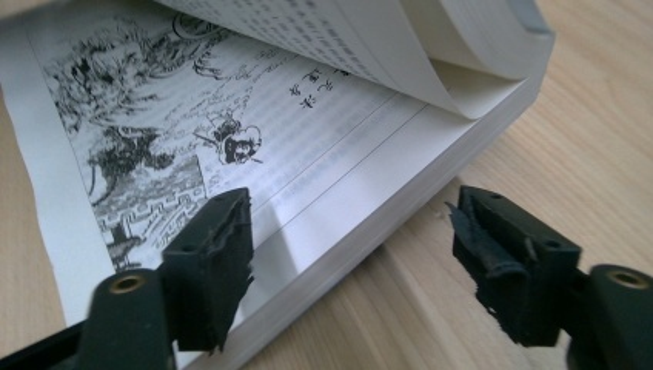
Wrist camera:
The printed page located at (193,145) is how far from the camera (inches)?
5.4
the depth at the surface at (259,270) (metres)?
0.089
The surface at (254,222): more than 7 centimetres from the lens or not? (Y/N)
Y
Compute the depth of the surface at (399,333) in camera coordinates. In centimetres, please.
11.9
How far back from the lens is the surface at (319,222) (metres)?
0.094
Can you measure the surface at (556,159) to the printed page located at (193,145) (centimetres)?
15.9
